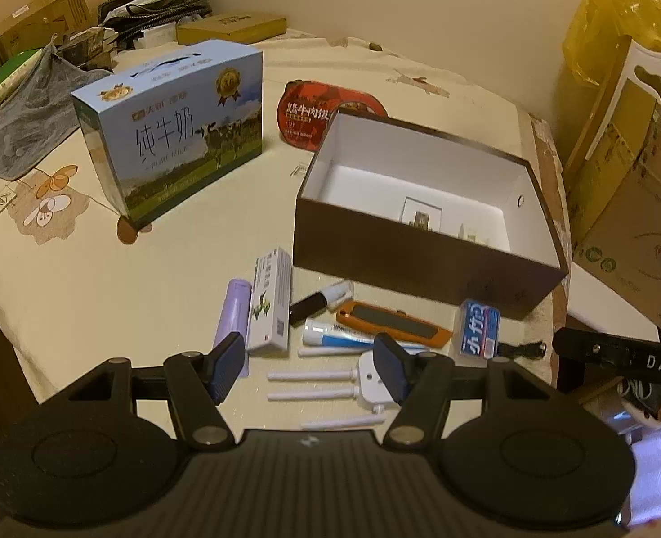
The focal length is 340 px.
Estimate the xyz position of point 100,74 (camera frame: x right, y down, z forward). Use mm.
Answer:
(-705, -601, 730)

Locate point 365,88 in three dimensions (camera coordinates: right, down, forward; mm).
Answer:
(104, -501, 840)

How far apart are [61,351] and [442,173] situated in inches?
25.55

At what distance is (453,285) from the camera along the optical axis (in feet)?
1.32

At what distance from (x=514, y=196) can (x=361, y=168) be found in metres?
0.29

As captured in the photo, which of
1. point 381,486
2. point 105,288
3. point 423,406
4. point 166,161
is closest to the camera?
point 381,486

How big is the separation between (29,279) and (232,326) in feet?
1.17

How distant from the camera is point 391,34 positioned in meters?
1.02

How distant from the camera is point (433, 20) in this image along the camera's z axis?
0.90 metres

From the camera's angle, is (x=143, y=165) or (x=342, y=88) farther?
(x=342, y=88)

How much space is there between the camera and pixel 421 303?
0.43 meters

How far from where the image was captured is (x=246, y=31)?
0.97m

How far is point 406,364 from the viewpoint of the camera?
104mm

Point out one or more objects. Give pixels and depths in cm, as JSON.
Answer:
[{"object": "brown box", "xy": [409, 258], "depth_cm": 38.3}]

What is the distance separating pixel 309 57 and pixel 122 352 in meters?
1.00

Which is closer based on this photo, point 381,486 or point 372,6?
point 381,486

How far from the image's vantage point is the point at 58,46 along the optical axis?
0.68 metres

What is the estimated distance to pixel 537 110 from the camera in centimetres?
94.3
